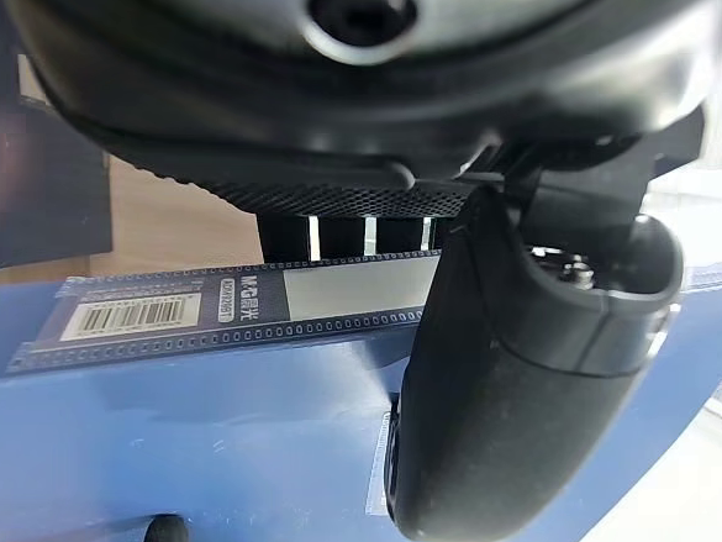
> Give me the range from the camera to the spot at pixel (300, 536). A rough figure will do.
Roughly 7 in from the viewpoint.
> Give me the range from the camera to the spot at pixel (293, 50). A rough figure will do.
Roughly 2 in from the viewpoint.
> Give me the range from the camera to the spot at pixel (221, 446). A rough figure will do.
Roughly 5 in from the viewpoint.
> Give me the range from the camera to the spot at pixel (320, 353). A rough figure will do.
Roughly 4 in from the viewpoint.
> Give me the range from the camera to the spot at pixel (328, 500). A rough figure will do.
Roughly 6 in from the viewpoint.
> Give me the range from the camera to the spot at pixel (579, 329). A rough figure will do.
Roughly 2 in from the viewpoint.
